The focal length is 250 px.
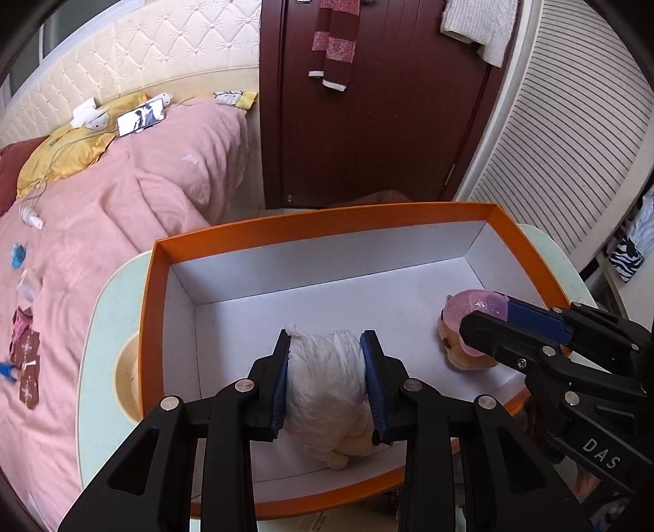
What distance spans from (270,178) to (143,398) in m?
0.94

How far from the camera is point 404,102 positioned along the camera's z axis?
0.66 meters

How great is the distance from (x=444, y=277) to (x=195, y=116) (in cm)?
62.7

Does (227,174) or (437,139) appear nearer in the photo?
(227,174)

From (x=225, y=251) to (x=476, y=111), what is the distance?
0.96 metres

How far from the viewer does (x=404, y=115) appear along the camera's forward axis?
69.2 cm

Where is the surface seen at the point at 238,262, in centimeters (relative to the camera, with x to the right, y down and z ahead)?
(-5.0, -0.7, 14.0)

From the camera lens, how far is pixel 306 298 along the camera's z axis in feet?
0.58

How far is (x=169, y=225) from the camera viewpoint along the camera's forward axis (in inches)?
11.90

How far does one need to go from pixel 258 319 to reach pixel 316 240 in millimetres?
66

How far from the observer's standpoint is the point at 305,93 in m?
0.63

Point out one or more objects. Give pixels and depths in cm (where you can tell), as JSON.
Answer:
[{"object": "dark red door", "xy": [379, 122], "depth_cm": 71.9}, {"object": "pink bed", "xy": [102, 213]}, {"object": "orange box", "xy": [319, 221], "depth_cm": 13.7}, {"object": "crumpled white tissue wad", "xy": [324, 380], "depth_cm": 8.1}]

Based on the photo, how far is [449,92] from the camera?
23.72 inches

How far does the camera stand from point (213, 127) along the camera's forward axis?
452 mm

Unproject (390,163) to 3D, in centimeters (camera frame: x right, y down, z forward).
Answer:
(24.5, -41.3, 85.3)

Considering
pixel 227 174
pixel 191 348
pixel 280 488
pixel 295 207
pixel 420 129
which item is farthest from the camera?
pixel 295 207

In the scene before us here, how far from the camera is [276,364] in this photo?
0.09 m

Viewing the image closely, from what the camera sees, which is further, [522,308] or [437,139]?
[437,139]
